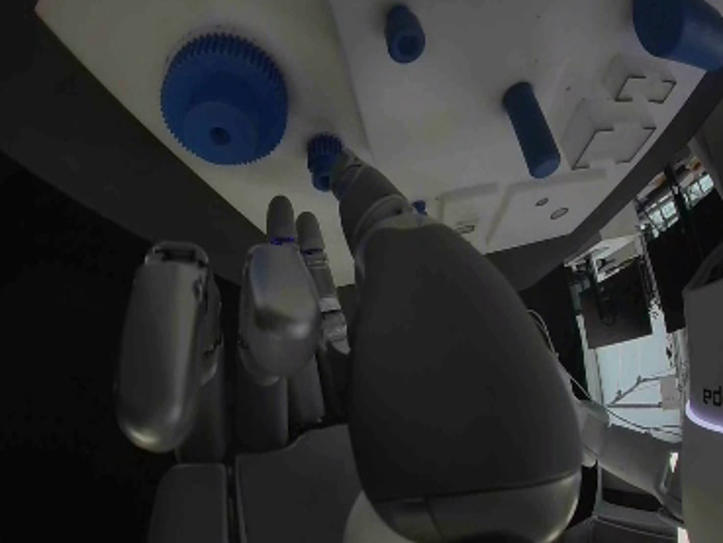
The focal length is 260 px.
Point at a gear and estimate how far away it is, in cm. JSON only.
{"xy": [220, 93], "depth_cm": 8.8}
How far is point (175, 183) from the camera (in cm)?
15.1
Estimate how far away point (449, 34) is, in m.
0.09
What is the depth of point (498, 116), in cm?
12.3
